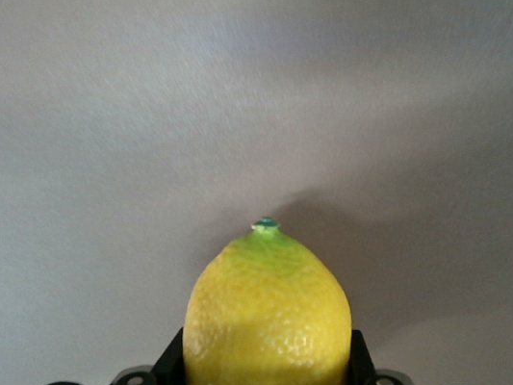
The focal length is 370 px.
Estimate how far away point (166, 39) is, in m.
0.139
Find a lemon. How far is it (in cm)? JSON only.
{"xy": [268, 327], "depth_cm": 11.5}
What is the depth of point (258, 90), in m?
0.142
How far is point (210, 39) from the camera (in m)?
0.137
